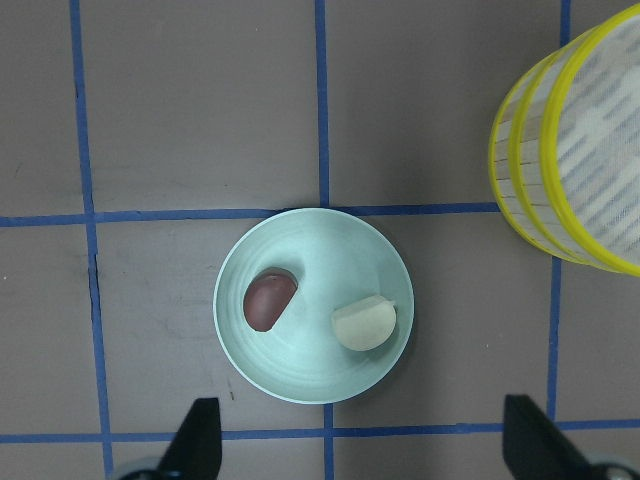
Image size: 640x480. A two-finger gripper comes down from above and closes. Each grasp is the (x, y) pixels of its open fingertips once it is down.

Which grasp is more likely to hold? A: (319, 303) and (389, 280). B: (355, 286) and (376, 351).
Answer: B

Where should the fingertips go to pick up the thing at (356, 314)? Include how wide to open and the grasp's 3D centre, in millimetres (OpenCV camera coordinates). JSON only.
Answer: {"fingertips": [[327, 332], [401, 306]], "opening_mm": 80, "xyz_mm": [41, 83, 477]}

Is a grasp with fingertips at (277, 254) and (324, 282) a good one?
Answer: No

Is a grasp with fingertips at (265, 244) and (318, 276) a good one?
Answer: No

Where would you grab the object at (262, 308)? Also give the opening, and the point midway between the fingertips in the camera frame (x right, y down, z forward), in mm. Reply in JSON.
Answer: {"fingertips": [[242, 276], [293, 311]], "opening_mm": 63, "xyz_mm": [-57, 56, 470]}

